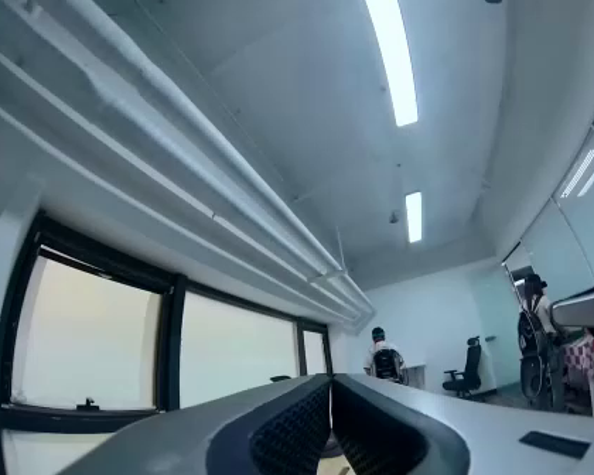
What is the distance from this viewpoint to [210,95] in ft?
5.347

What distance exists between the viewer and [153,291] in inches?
45.31

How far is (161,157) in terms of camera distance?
2.746 feet

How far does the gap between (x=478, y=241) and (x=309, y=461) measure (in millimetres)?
4957

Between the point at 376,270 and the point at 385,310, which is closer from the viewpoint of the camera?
the point at 385,310

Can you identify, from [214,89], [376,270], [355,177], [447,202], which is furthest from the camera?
[376,270]

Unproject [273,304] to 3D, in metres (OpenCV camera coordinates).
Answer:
(-0.237, 0.649, 2.016)

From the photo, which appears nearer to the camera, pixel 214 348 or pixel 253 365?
pixel 214 348

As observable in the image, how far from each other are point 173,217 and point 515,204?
13.156ft

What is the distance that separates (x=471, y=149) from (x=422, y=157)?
0.718 metres

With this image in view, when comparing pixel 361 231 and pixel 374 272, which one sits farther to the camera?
pixel 374 272

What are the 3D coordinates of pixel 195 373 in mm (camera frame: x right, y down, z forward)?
(-698, 873, 1192)

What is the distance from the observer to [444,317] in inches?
120.24

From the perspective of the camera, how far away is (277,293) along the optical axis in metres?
1.853

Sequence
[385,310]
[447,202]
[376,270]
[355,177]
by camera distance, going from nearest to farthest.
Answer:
1. [355,177]
2. [447,202]
3. [385,310]
4. [376,270]

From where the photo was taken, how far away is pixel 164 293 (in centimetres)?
120.4

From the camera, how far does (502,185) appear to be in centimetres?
234.9

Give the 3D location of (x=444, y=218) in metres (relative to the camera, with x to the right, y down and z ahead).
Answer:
(2.625, -0.420, 3.331)

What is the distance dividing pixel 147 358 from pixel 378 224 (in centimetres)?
338.2

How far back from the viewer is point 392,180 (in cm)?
265.3

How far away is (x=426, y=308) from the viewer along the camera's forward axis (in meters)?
3.287

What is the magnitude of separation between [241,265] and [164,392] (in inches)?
37.60

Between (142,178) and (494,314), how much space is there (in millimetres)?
4744
